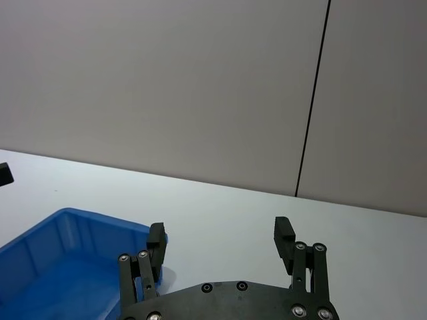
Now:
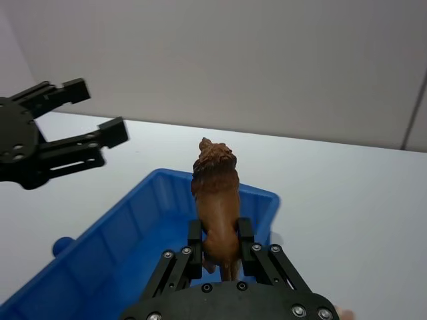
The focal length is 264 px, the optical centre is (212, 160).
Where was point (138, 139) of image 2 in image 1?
[58, 177]
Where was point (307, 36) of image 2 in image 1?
[214, 99]
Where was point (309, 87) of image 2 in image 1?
[217, 139]
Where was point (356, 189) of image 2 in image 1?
[248, 229]
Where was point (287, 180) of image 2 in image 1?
[192, 220]
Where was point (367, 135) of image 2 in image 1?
[266, 183]
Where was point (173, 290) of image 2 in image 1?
on the gripper
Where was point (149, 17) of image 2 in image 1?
[81, 67]
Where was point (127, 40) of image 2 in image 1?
[58, 84]
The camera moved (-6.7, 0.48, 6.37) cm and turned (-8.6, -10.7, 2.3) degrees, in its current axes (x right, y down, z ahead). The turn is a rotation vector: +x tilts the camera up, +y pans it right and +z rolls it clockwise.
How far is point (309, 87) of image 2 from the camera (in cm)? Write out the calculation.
Same point in image 1: (217, 139)
Lens distortion: small
Corrected for the turn = (217, 139) rotated by (8.6, 10.7, -2.3) degrees = (266, 96)
Disparity in x = 266 − 309 = -43 px
Pixels from centre = 266 − 212 = 54 px
Depth = (focal length × move right − pixels from centre × move ahead) / disparity = (264 × (-6.7) − 54 × 6.37) / (-43) = (-1768.8 − 343.98) / (-43) = -2112.78 / (-43) = 49.1 cm
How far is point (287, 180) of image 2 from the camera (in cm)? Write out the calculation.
Same point in image 1: (192, 220)
Lens distortion: small
Corrected for the turn = (192, 220) rotated by (8.6, 10.7, -2.3) degrees = (243, 179)
Disparity in x = 243 − 287 = -44 px
Pixels from centre = 243 − 212 = 31 px
Depth = (focal length × move right − pixels from centre × move ahead) / disparity = (264 × (-6.7) − 31 × 6.37) / (-44) = (-1768.8 − 197.47) / (-44) = -1966.27 / (-44) = 44.7 cm
